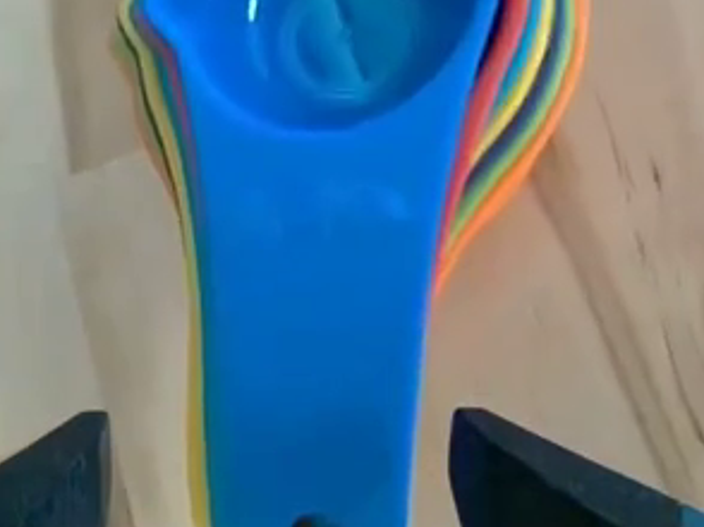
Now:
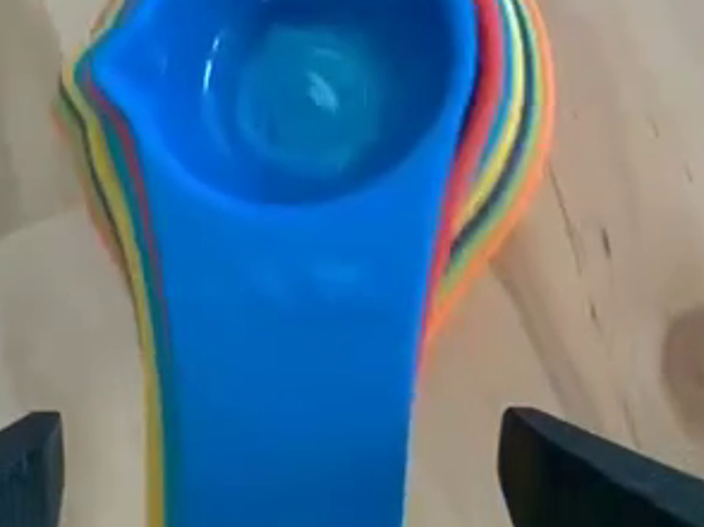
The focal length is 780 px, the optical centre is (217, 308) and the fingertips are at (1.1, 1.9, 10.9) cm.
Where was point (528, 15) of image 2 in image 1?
out of view
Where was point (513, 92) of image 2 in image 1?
[541, 17]
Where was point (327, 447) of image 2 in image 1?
[346, 357]
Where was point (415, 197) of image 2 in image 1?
[433, 121]
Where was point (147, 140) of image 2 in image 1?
[191, 68]
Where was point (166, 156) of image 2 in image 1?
[208, 84]
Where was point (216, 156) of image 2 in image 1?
[257, 84]
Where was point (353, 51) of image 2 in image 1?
out of view
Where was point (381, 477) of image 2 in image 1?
[393, 389]
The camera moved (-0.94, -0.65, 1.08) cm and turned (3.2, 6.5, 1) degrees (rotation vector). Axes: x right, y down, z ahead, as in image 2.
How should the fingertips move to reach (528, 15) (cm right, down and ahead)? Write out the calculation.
Same point in image 1: out of view, so can't triangulate
Depth by eye ~ 12.1 cm
Right of the camera = (x - centre x) * depth / focal length = (528 - 217) * 12.1 / 780 = 4.8 cm
Down from the camera = (y - centre y) * depth / focal length = (15 - 308) * 12.1 / 780 = -4.5 cm
From the fingertips = (right, down, depth) - fingertips = (4.8, -4.5, 12.1) - (1.1, 1.9, 10.9) = (3.7, -6.4, 1.2) cm
Would closing now pinch that exact spot? no
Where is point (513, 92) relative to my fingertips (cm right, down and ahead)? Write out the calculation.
Same point in image 1: (541, 17)
Lens distortion: small
With the camera's turn undone = (541, 17) rotated by (-3.2, -6.5, -1) degrees = (432, 71)
Parallax in x = 432 - 513 = -81 px
Pixels from centre = 432 - 217 = 215 px
Depth = (focal length * move right - pixels from centre * move ahead) / parallax = (780 * (-0.94) - 215 * 1.08) / (-81) = (-733.2 - 232.2) / (-81) = -965.4 / (-81) = 11.9 cm
Right of the camera = (x - centre x) * depth / focal length = (513 - 217) * 11.9 / 780 = 4.5 cm
Down from the camera = (y - centre y) * depth / focal length = (92 - 308) * 11.9 / 780 = -3.3 cm
From the fingertips = (right, down, depth) - fingertips = (4.5, -3.3, 11.9) - (1.1, 1.9, 10.9) = (3.4, -5.2, 1.0) cm
Would closing now pinch that exact spot? no
